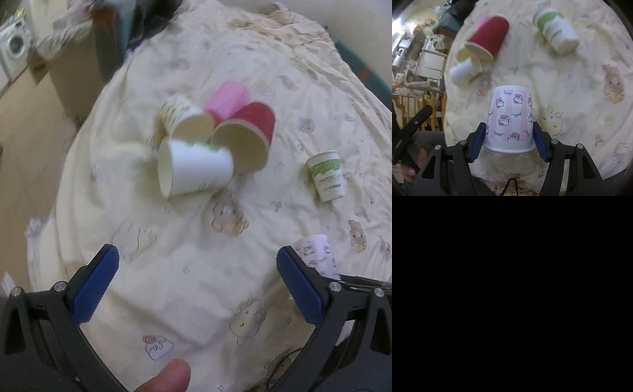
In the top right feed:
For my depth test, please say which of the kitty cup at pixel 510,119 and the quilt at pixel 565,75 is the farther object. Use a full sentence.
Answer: Of the kitty cup at pixel 510,119 and the quilt at pixel 565,75, the more distant from the viewpoint is the quilt.
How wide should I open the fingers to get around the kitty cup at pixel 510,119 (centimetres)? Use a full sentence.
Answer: The true width of the kitty cup at pixel 510,119 is 5.3 centimetres.
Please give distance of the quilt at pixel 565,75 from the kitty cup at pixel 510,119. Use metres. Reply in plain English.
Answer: Straight-line distance, the quilt at pixel 565,75 to the kitty cup at pixel 510,119: 0.122 metres.
